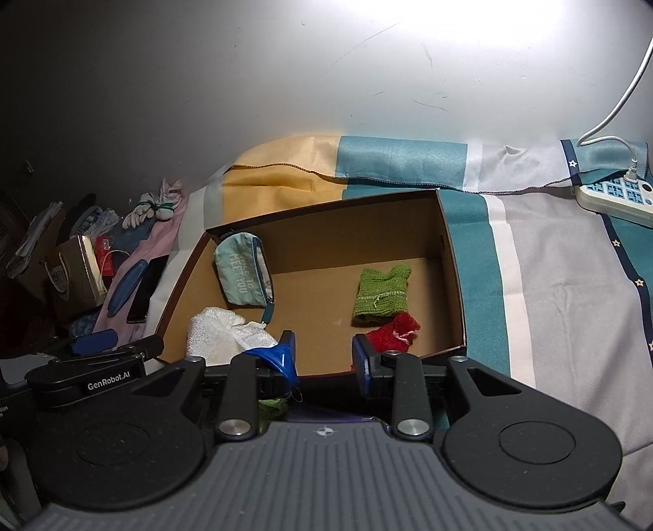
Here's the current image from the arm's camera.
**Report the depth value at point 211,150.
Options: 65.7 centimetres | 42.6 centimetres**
65.7 centimetres

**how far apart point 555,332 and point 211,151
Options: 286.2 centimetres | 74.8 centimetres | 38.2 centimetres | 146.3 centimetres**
74.8 centimetres

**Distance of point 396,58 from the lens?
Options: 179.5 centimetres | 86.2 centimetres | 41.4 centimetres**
41.4 centimetres

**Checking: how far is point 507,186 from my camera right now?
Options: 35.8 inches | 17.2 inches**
17.2 inches

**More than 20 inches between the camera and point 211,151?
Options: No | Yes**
Yes

